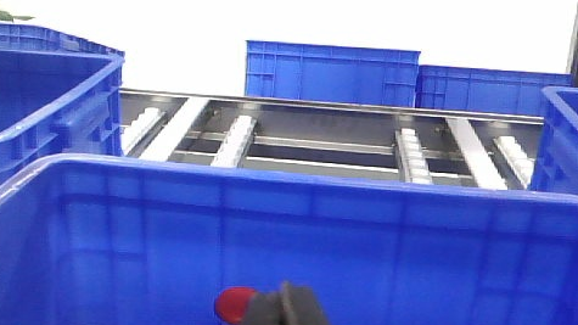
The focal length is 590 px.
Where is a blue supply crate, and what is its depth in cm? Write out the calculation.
Position in the image: (282, 69)
Edge pixels: (247, 68), (415, 79)
Apparent span = sqrt((415 - 247)^2 + (79 - 68)^2) = 168 px
Actual span ≈ 36.1 cm
Distance = focal length * actual span / apparent span = 590 * 36.1 / 168 = 126.8 cm
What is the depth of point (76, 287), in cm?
49.2
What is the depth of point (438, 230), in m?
0.439
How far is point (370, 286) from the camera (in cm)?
46.5
